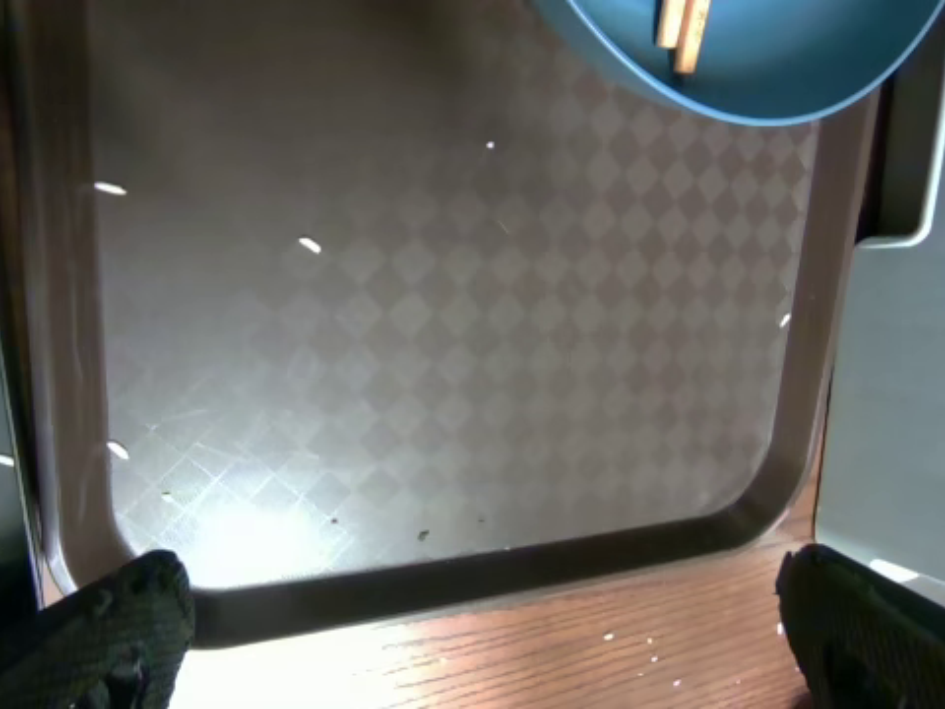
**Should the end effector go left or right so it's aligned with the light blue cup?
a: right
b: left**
a

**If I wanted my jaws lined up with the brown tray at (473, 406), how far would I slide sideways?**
0.1 inches left

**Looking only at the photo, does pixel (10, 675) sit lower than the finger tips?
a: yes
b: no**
a

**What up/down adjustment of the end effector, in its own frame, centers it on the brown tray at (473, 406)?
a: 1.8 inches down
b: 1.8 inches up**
a

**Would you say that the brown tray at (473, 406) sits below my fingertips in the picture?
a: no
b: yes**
a

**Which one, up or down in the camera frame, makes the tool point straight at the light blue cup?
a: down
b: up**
b

